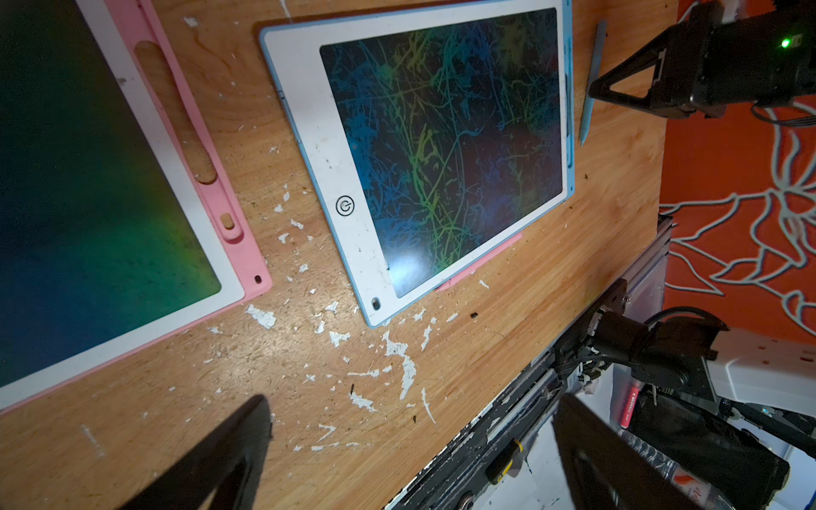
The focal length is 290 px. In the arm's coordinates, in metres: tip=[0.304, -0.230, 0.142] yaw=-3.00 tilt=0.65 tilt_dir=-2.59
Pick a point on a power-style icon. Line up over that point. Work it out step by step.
Power-style icon: pixel (344, 206)
Where the gripper would land: (309, 292)
Error right in the picture: about 0.026 m
Error up in the picture: about 0.053 m
Picture right, in the arm's axes = (cos(yaw), sin(yaw)) = (cos(-3.00), sin(-3.00)) = (-0.990, -0.141)
Picture up, in the arm's axes = (-sin(yaw), cos(yaw)) = (0.141, -0.990)
Move = error right * picture right + error up * picture up = 0.026 * (-0.990, -0.141) + 0.053 * (0.141, -0.990) = (-0.018, -0.056) m
Target = tip + move = (0.304, -0.230) + (-0.018, -0.056) = (0.286, -0.286) m
Distance to move = sqrt((-0.018)^2 + (-0.056)^2) = 0.059 m
Lined up before the move (within 0.02 m)? 0.059 >= 0.02, so no
